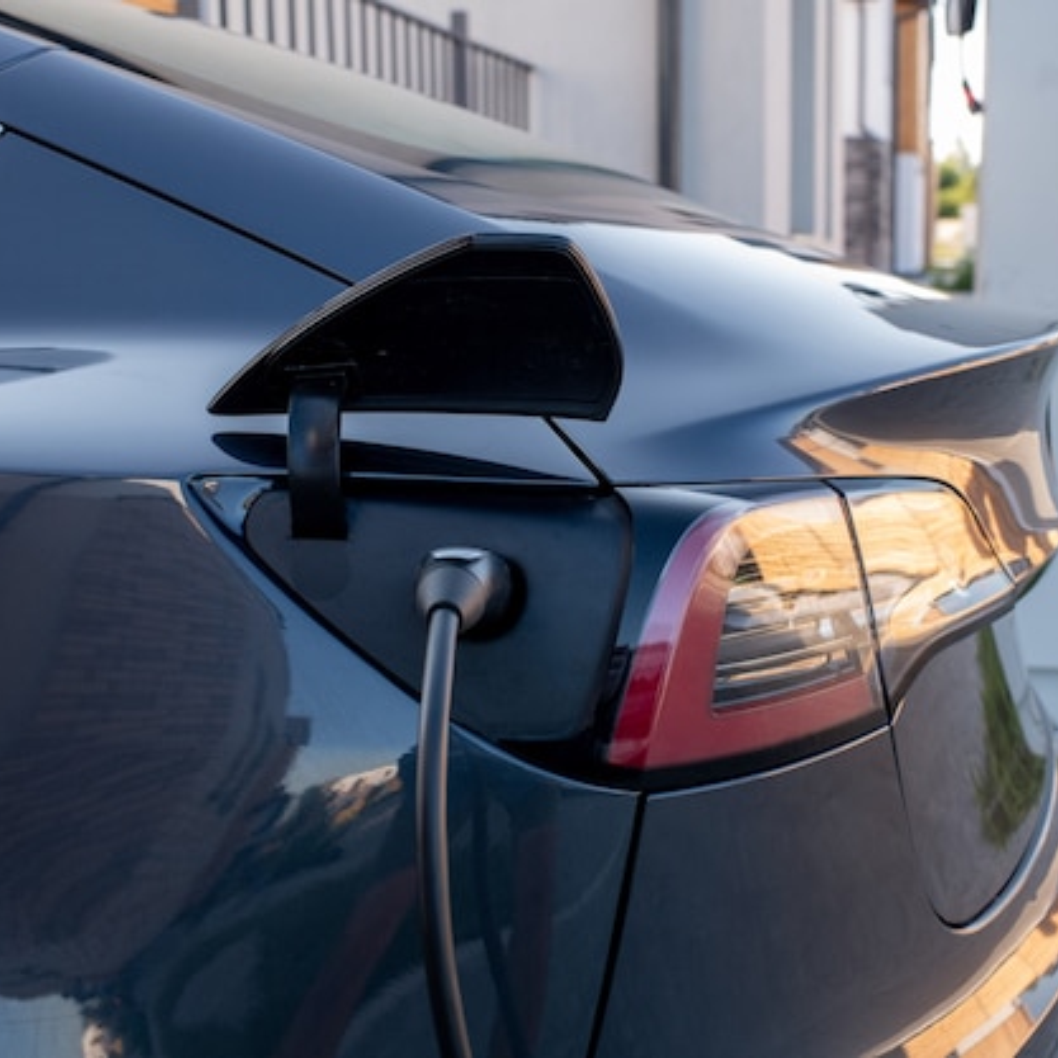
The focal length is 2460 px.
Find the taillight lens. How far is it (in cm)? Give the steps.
Pixel: (752, 643)
Edges: (655, 770), (843, 508)
Apparent size = sqrt((843 - 655)**2 + (770 - 508)**2) = 322 px
True size ~ 24.6 cm
Depth = focal length * true size / apparent size = 2460 * 24.6 / 322 = 187.9 cm
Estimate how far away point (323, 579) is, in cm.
185.1
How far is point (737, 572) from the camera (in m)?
1.869
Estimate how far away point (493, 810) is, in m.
1.815
